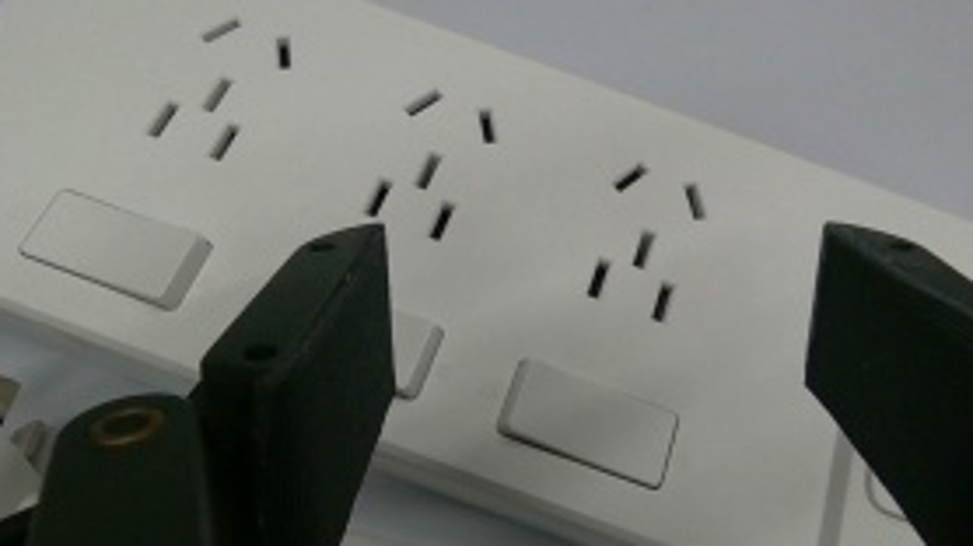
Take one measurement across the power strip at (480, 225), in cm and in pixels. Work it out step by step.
Real span ≈ 8.5 cm
Endpoints: (392, 469), (538, 68)
Span in the image = sqrt((538 - 392)^2 + (469 - 68)^2) = 427 px
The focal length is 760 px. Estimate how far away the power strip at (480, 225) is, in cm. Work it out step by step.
Depth = focal length * real span / span in the image = 760 * 8.5 / 427 = 15.1 cm
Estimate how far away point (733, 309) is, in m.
0.144
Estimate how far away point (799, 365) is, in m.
0.141
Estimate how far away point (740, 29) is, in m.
0.200
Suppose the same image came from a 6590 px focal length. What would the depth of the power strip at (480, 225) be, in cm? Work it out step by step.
Depth = focal length * real span / span in the image = 6590 * 8.5 / 427 = 131.2 cm
